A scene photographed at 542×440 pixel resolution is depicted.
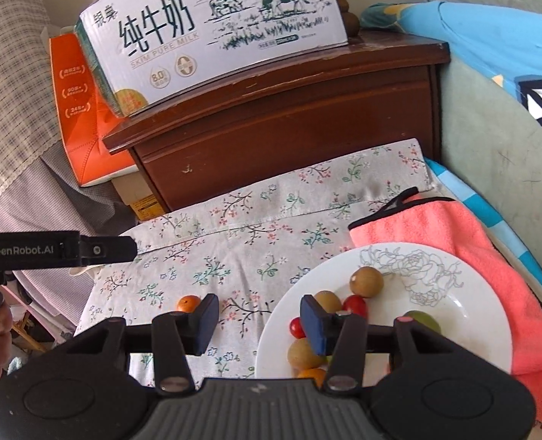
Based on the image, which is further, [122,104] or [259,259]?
[122,104]

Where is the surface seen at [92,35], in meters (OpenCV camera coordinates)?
(-0.259, -0.281, 0.294)

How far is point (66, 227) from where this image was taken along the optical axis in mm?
484

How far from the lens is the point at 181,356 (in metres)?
0.07

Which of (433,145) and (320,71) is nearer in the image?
(320,71)

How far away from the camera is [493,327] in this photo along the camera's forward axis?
6.11 inches

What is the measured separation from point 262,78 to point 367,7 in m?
0.49

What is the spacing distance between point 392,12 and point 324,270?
1.565 feet

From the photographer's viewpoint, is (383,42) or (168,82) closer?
(383,42)

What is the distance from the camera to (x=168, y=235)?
0.40 meters

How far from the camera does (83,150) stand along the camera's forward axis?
1.484ft

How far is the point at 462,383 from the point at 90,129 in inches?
23.75

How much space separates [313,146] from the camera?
0.38m

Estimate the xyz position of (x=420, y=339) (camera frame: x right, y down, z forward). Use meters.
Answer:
(0.047, 0.037, 0.074)

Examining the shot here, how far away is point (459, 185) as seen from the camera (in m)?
0.32

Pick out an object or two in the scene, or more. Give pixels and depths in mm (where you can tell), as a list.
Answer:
- pink towel (491,252): 207 mm
- green fruit (424,320)
- orange (313,376)
- white plate (464,321): 176 mm

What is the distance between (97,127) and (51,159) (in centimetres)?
12.4

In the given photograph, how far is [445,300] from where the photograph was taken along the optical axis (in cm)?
19.8
